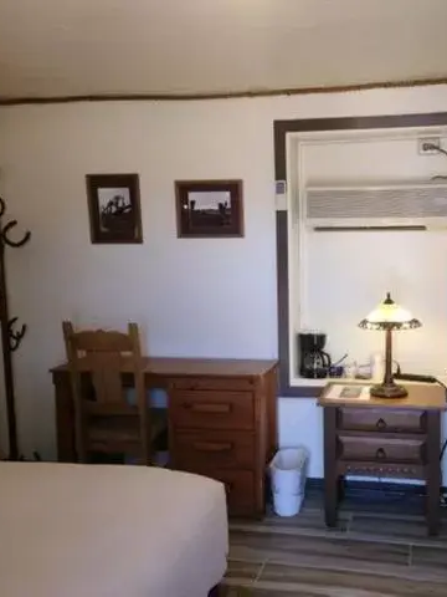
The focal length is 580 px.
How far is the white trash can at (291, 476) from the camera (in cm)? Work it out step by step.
Opposite edges: (291, 446), (282, 516)
Physical size ≈ 35.8 cm
Apparent size = √((291 - 282)² + (516 - 446)²) = 71 px
Distance from the camera = focal length × physical size / apparent size = 580 × 35.8 / 71 = 292.5 cm
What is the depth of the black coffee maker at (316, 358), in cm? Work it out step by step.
Opposite edges: (314, 332), (314, 378)
Physical size ≈ 25.9 cm
Apparent size = 378 - 332 = 46 px
Distance from the camera = focal length × physical size / apparent size = 580 × 25.9 / 46 = 326.6 cm
